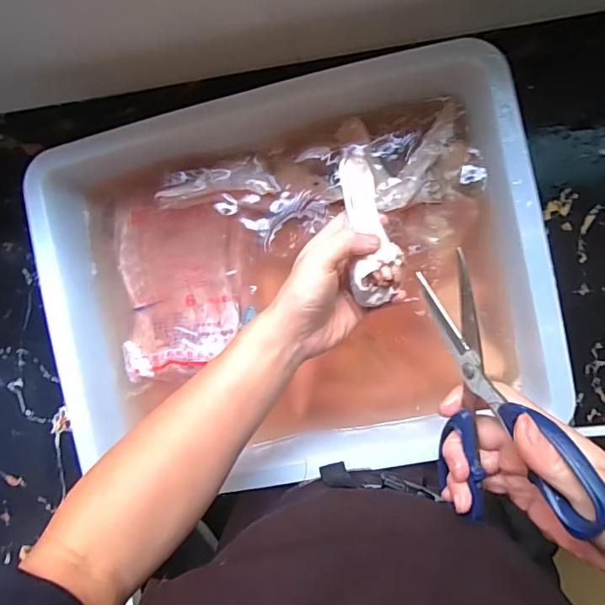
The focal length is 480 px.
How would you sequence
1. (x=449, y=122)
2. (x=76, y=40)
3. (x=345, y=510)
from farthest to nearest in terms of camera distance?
(x=76, y=40)
(x=449, y=122)
(x=345, y=510)

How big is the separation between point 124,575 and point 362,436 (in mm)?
271

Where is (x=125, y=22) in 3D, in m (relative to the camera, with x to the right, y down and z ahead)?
(-0.207, -0.328, 0.563)

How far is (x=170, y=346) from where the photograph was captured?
54.2 cm

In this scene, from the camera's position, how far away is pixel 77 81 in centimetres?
57.2

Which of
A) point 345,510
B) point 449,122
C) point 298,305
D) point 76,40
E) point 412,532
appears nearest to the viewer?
point 412,532

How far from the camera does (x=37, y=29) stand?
518mm

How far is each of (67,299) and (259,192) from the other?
23.0 cm

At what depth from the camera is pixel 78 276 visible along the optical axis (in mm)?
520

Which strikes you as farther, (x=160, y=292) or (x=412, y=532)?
(x=160, y=292)

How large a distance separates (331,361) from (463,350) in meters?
0.237

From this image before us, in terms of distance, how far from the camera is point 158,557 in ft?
1.130

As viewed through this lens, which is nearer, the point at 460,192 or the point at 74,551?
the point at 74,551

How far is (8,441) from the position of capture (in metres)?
0.657

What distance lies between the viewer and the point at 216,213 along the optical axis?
0.535 m

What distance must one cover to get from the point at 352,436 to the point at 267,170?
0.305 metres

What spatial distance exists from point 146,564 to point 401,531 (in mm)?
180

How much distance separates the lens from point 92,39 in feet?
1.818

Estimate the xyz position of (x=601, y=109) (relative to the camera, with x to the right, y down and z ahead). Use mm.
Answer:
(348, -224, 560)

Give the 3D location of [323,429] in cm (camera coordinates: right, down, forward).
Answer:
(2.4, 14.4, 54.7)

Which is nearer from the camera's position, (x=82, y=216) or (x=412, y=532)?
(x=412, y=532)

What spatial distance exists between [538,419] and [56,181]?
48.5 centimetres

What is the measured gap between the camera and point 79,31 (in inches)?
21.38
